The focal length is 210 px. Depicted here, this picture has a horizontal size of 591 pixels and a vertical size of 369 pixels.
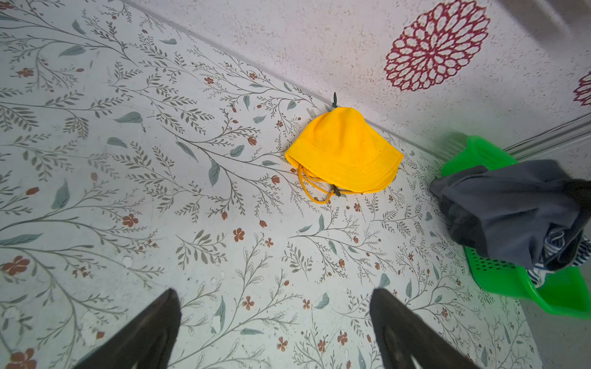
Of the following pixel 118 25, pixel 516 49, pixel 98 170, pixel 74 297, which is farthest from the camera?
pixel 516 49

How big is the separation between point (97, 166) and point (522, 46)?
710mm

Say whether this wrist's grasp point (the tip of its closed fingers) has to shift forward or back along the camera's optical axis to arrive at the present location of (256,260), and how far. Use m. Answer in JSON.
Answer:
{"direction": "forward", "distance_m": 0.181}

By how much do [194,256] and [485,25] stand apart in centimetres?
58.6

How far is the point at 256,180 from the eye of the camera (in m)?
0.323

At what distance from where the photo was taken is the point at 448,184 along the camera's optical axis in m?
0.478

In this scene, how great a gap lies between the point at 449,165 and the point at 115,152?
720 mm

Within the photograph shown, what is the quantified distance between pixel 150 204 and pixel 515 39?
0.653 m

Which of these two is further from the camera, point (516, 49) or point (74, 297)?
point (516, 49)

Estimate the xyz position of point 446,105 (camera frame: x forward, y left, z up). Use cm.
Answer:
(50.0, -39.6, 17.7)

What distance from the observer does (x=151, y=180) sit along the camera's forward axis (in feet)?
0.861

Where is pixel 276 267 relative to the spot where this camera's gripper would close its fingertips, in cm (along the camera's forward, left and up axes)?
(18.9, 0.9, -5.9)

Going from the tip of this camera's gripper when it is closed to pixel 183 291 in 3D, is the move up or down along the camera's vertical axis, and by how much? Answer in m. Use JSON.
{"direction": "down", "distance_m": 0.064}

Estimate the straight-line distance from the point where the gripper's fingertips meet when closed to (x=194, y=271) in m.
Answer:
0.187

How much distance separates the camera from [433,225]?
46.1cm

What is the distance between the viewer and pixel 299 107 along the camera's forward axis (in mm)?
428

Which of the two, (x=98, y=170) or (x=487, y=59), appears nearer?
(x=98, y=170)

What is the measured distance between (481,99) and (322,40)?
395 mm

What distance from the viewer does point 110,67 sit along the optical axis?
0.296 meters

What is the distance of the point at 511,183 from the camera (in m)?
0.397

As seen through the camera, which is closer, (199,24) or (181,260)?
(181,260)

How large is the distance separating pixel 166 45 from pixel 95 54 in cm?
10.1

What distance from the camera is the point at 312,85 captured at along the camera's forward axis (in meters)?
0.489

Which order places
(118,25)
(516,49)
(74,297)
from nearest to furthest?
(74,297)
(118,25)
(516,49)

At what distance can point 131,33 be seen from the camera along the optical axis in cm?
33.1

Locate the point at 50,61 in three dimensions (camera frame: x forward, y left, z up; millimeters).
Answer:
(266, 301, 147)

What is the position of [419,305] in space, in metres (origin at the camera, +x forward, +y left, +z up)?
(0.355, -0.236, -0.198)
